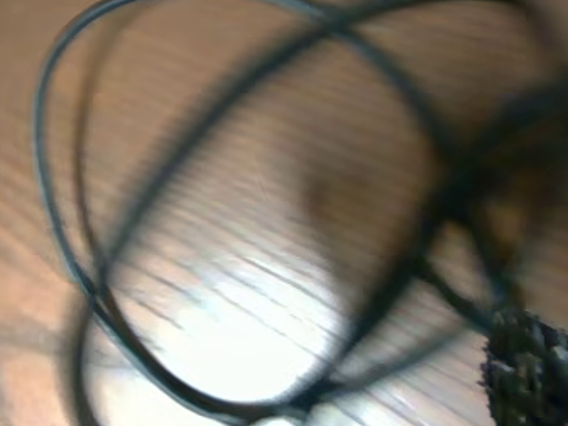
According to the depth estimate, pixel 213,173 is 182 millimeters from the camera.
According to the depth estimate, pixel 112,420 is 193 millimeters from the camera.
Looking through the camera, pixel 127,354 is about 191 millimeters away.
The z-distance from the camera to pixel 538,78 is 157 millimeters.
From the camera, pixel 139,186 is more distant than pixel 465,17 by 29 millimeters.
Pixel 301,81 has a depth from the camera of 174 millimeters.
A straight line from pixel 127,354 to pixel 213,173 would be 72 millimeters long.
